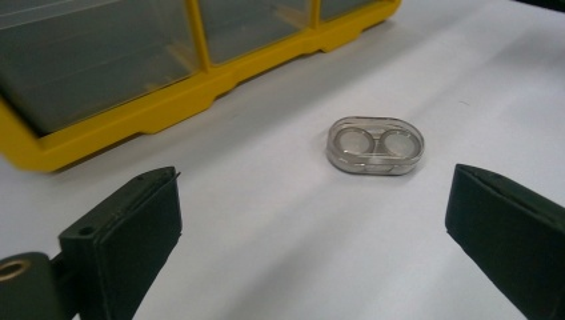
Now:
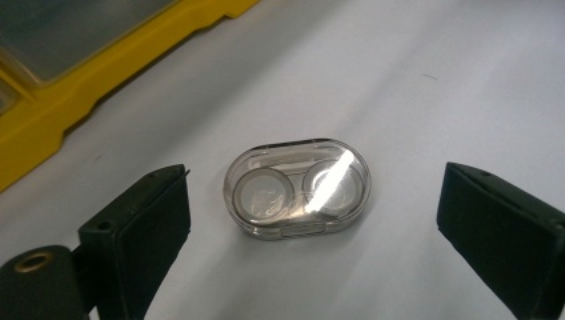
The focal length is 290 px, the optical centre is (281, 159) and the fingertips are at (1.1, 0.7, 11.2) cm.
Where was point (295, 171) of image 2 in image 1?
[374, 133]
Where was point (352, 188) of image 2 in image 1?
[412, 146]
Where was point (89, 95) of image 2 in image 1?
[237, 77]
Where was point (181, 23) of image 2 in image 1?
[296, 47]
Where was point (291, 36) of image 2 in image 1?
[365, 68]
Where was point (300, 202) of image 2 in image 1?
[378, 149]
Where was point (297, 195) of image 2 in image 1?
[376, 145]
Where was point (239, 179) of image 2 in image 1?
[338, 131]
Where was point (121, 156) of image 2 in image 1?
[251, 117]
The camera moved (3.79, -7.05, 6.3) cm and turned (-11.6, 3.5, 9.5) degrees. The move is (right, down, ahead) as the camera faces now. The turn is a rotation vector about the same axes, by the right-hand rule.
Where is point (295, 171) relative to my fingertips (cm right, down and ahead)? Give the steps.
Same point in image 1: (374, 133)
Lens distortion: small
Corrected for the turn = (374, 133) rotated by (11.6, -3.5, -9.5) degrees = (348, 59)
Shift in y = 59 - 171 = -112 px
Pixels from centre = 59 - 159 = -100 px
Depth = (focal length × move down - pixels from centre × move ahead) / shift = (290 × (-7.05) - (-100) × 6.3) / (-112) = (-2044.5 - (-630)) / (-112) = -1414.5 / (-112) = 12.6 cm
Right of the camera = (x - centre x) × depth / focal length = (295 - 281) × 12.6 / 290 = 0.6 cm
Down from the camera = (y - centre y) × depth / focal length = (171 - 159) × 12.6 / 290 = 0.5 cm
From the fingertips = (right, down, depth) - fingertips = (0.6, 0.5, 12.6) - (1.1, 0.7, 11.2) = (-0.5, -0.2, 1.4) cm
Is that point where the fingertips would close? maybe
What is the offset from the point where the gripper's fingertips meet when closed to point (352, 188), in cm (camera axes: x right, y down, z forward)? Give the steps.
Same point in image 1: (412, 146)
Lens distortion: small
Corrected for the turn = (412, 146) rotated by (11.6, -3.5, -9.5) degrees = (387, 67)
Shift in y = 67 - 188 = -121 px
Pixels from centre = 67 - 159 = -92 px
Depth = (focal length × move down - pixels from centre × move ahead) / shift = (290 × (-7.05) - (-92) × 6.3) / (-121) = (-2044.5 - (-579.6)) / (-121) = -1464.9 / (-121) = 12.1 cm
Right of the camera = (x - centre x) × depth / focal length = (352 - 281) × 12.1 / 290 = 3.0 cm
Down from the camera = (y - centre y) × depth / focal length = (188 - 159) × 12.1 / 290 = 1.2 cm
From the fingertips = (right, down, depth) - fingertips = (3.0, 1.2, 12.1) - (1.1, 0.7, 11.2) = (1.9, 0.5, 0.9) cm
Is that point where the fingertips would close? maybe
